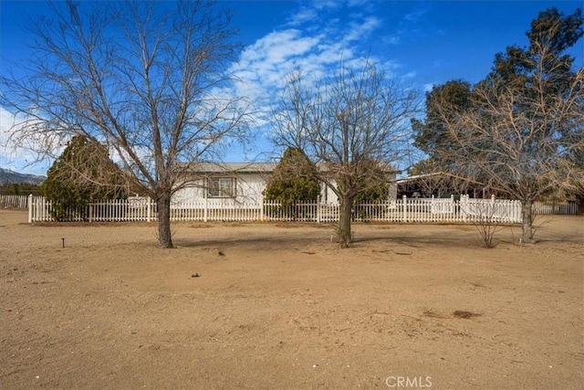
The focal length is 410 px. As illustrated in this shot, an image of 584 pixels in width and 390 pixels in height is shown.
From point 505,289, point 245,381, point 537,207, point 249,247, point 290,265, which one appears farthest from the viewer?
point 537,207

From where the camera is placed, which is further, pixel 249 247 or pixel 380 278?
pixel 249 247

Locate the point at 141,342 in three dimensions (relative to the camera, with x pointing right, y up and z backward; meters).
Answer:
(-1.58, -1.55, -4.34)

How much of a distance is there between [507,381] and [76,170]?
354 inches

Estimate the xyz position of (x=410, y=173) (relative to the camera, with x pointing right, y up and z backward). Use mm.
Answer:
(3412, 632, -11930)

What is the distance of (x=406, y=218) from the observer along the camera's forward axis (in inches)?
855

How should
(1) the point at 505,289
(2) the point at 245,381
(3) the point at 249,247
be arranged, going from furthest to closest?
(3) the point at 249,247
(1) the point at 505,289
(2) the point at 245,381

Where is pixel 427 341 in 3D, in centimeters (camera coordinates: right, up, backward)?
(144, -155, -440)

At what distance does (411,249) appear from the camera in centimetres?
1123

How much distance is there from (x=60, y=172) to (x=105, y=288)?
4832mm

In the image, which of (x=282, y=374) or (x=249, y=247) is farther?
(x=249, y=247)

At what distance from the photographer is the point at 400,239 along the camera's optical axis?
13.6 meters

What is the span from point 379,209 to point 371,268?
13499 millimetres

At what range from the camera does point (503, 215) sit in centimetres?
2256

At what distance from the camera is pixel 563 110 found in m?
11.1

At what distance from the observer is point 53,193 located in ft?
62.9

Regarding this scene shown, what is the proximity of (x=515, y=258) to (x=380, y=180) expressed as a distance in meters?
3.79

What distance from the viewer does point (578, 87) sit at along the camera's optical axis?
1213cm

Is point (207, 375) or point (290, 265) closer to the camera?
point (207, 375)

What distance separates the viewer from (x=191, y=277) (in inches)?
299

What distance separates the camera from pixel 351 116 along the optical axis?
425 inches

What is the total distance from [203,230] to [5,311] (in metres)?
11.5

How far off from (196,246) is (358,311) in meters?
7.13
